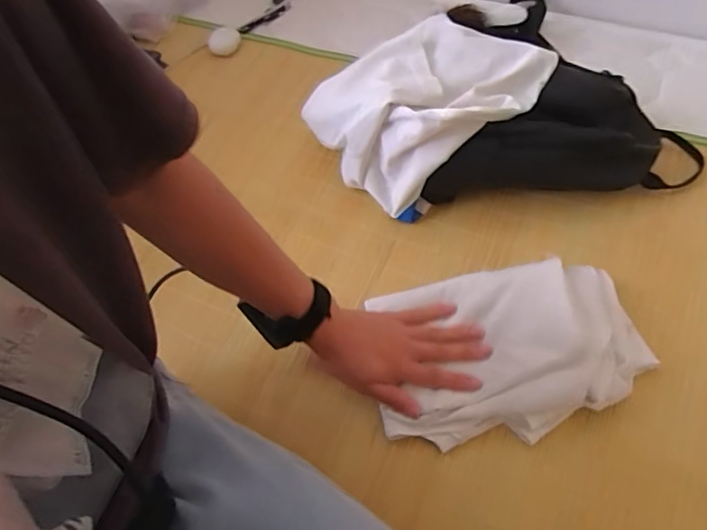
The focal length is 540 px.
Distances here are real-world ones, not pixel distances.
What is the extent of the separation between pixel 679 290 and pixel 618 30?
48.1 centimetres

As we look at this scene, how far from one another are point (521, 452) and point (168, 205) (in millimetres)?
415

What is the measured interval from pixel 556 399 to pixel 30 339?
43.9cm

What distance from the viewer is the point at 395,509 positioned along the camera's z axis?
530 mm

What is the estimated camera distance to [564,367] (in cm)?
50.7

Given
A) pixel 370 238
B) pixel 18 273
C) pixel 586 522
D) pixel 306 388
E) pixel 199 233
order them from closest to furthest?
pixel 18 273
pixel 199 233
pixel 586 522
pixel 306 388
pixel 370 238

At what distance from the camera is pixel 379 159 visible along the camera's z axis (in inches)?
25.57

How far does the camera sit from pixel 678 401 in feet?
1.73

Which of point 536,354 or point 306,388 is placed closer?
point 536,354

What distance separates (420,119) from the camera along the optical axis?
0.59 metres

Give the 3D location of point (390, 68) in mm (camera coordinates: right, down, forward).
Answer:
(46, -247, 672)

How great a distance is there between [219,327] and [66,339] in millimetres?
317

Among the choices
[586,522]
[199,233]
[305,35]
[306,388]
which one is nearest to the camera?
[199,233]

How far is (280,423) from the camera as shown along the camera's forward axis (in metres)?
0.57

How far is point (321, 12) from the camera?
37.85 inches

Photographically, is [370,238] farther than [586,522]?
Yes

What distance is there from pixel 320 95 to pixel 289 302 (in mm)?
339

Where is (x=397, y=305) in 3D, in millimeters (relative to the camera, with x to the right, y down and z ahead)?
(49, 45, 598)

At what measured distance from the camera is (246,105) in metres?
0.82

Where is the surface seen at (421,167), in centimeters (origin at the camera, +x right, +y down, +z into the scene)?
(8.0, -11.5, 63.2)

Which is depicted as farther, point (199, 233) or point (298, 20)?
point (298, 20)

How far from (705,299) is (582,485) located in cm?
24.6

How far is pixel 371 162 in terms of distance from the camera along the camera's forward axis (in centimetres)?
66.4
